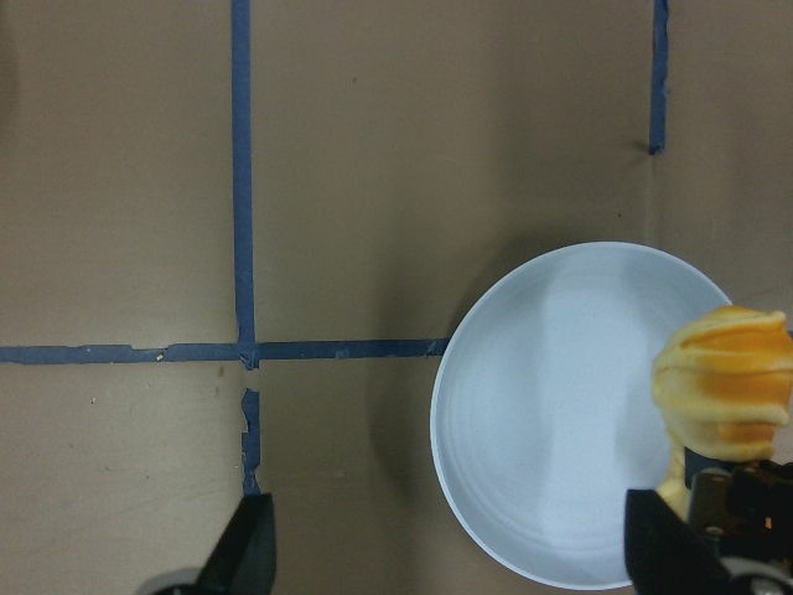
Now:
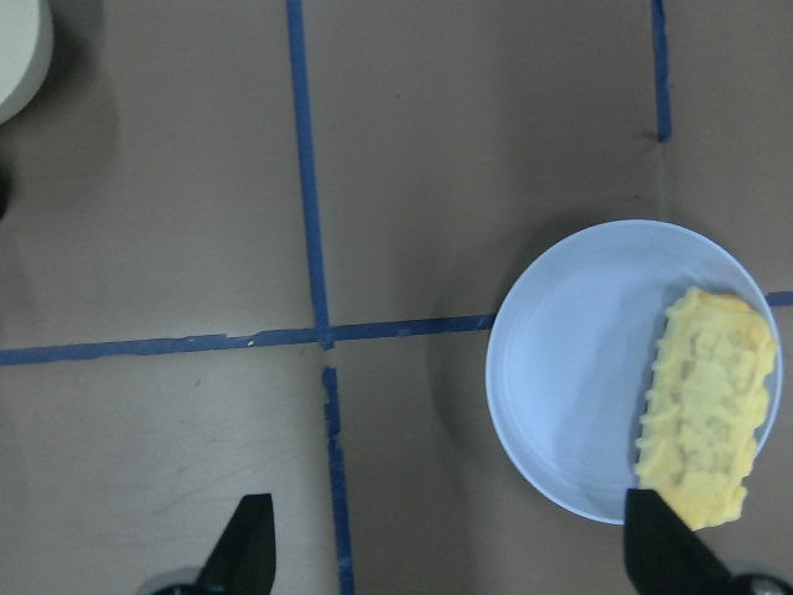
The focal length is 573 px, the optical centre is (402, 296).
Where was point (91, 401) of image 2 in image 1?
out of view
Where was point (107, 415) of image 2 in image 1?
out of view
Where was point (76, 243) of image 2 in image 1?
out of view
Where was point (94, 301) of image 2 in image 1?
out of view
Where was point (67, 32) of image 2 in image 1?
out of view
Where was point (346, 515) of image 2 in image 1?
out of view
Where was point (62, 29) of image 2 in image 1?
out of view
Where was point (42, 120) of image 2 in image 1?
out of view
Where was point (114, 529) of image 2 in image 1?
out of view
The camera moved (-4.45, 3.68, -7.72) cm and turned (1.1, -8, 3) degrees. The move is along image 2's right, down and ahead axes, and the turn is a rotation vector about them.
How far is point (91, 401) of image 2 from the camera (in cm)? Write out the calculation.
In image 1: out of view, so can't triangulate
Estimated depth ≈ 41.7 cm
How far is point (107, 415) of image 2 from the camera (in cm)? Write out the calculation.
In image 1: out of view, so can't triangulate
Estimated depth ≈ 41.7 cm
